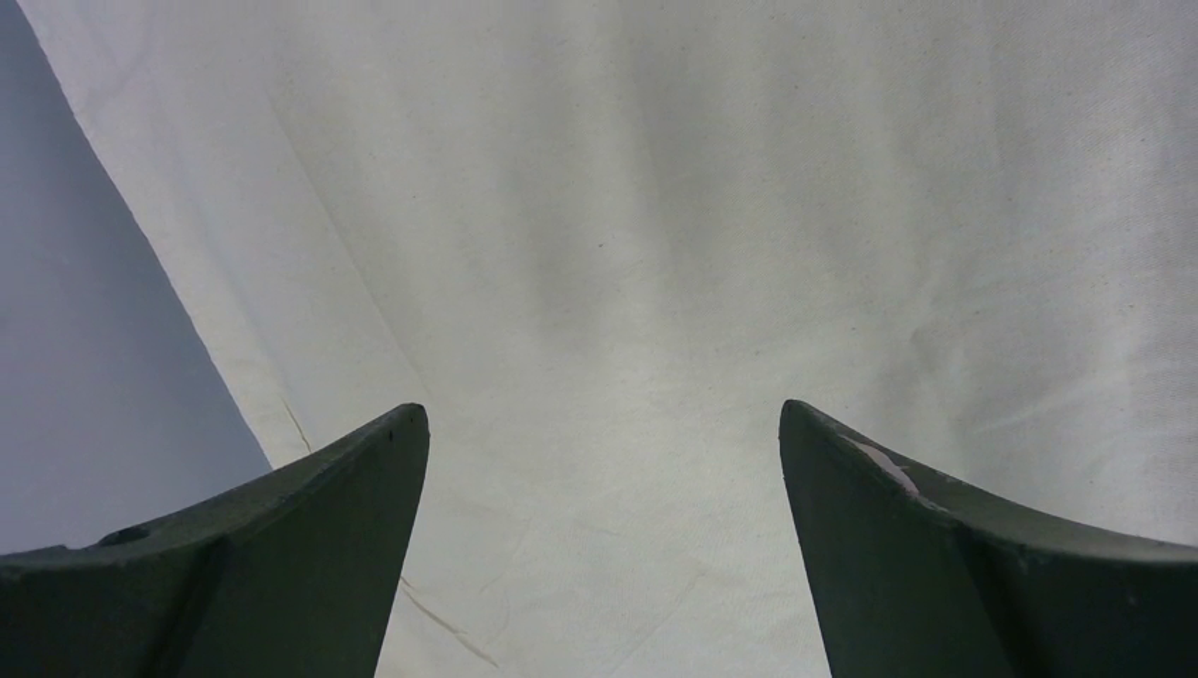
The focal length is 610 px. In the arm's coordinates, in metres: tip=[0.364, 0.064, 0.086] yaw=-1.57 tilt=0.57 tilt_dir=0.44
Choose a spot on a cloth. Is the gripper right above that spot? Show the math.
Cloth: at (601, 222)
Going straight down, the gripper lands at: (656, 320)
Gap right in the image ≈ -0.019 m
Gap up in the image ≈ 0.034 m
Image right, in the arm's axes = (cos(yaw), sin(yaw)) = (cos(-1.57), sin(-1.57)) = (0.001, -1.000)
Image up, in the arm's axes = (-sin(yaw), cos(yaw)) = (1.000, 0.001)
Move = gap right * image right + gap up * image up = -0.019 * (0.001, -1.000) + 0.034 * (1.000, 0.001) = (0.034, 0.019) m
New position = tip + move = (0.364, 0.064) + (0.034, 0.019) = (0.398, 0.083) m
Length of the move = sqrt(0.034^2 + 0.019^2) = 0.039 m
Lined up (within 0.02 m)? 0.039 >= 0.02, so no
